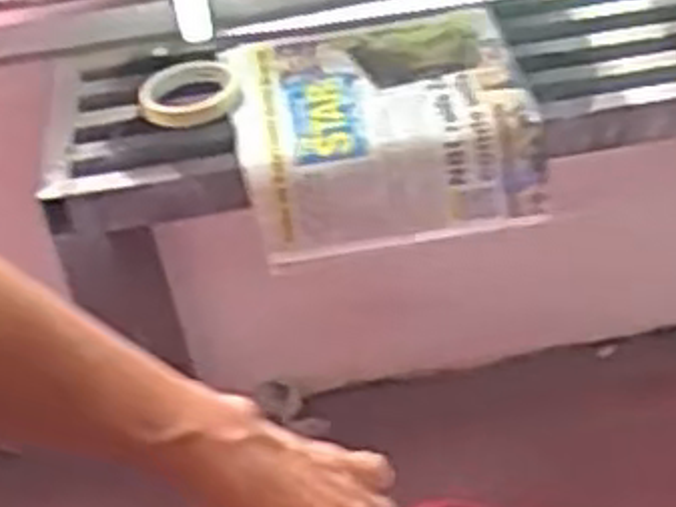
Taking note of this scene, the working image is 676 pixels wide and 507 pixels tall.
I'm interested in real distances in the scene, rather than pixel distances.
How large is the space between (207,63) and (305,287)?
0.562 m

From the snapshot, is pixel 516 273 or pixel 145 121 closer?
pixel 145 121

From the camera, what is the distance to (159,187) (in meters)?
1.184

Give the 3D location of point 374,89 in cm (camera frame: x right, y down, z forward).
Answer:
(3.6, -16.3, 124.7)

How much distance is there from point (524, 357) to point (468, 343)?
0.088 m

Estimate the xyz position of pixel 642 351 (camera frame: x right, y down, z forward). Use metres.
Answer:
(0.443, 0.143, 1.817)

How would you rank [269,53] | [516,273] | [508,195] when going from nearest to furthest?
[508,195], [269,53], [516,273]

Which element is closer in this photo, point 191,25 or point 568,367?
point 191,25

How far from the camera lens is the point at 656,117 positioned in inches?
47.03

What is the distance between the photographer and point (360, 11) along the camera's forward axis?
1369 mm

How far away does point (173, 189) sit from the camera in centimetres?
118.2

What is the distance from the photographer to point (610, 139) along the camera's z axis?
3.931ft

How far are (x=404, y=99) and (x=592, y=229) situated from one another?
52.8cm

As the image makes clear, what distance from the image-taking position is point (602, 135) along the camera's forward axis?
119.4cm

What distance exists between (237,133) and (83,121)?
0.552ft

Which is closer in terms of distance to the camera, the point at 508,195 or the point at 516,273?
the point at 508,195

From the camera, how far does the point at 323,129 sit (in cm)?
121.1

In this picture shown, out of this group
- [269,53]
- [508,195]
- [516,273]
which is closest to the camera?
[508,195]

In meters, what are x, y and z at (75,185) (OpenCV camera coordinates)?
(-0.243, -0.064, 1.194)

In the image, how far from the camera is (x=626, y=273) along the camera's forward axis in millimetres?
1718

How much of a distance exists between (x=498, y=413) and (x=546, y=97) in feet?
2.047

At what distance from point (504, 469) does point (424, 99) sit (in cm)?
63.1

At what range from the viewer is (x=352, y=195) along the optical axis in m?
1.183
